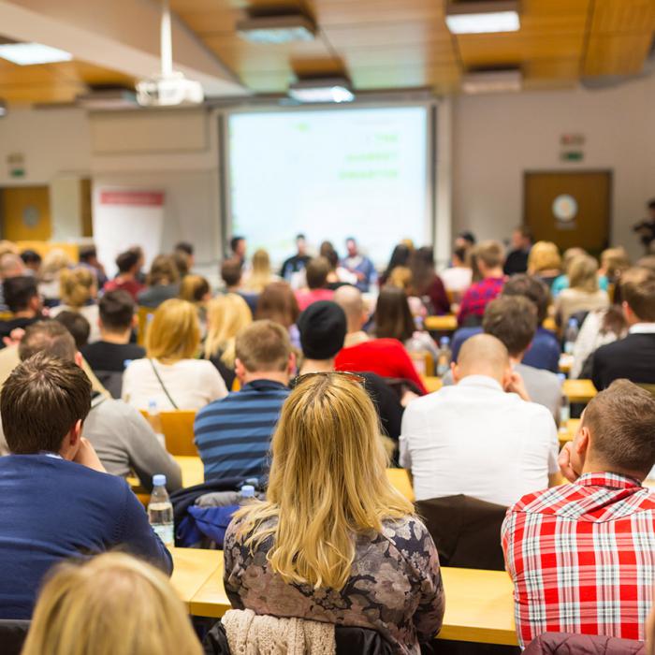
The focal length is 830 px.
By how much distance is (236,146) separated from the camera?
1299 centimetres

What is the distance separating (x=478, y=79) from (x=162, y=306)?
22.0ft

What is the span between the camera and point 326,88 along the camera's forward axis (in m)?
10.5

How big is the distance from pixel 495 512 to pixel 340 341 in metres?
1.50

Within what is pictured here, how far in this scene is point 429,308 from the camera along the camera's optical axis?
8.52 meters

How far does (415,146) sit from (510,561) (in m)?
10.9

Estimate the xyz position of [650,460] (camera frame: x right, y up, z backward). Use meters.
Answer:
(0.82, -0.34, -2.10)

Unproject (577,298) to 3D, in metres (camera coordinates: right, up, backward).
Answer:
(2.01, 0.23, -6.64)

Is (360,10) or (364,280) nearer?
(360,10)

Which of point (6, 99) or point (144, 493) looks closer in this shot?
point (144, 493)

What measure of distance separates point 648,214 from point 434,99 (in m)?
3.70

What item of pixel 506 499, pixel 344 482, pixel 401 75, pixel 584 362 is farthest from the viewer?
pixel 401 75

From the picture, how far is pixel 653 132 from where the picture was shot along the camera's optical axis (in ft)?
40.4

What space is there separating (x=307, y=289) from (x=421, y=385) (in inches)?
126

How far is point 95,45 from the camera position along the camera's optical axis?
770 centimetres

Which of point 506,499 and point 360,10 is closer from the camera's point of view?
point 506,499

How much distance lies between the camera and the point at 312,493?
1.92m

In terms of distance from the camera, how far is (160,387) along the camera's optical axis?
13.9ft

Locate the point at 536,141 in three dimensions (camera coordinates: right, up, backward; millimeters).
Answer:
(3235, 2873, -12766)

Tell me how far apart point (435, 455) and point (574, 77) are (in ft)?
31.7

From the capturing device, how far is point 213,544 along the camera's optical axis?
2.92 metres

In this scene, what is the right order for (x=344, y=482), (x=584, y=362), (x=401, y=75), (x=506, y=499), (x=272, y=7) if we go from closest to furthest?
(x=344, y=482) → (x=506, y=499) → (x=584, y=362) → (x=272, y=7) → (x=401, y=75)

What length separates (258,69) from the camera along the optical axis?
10531mm
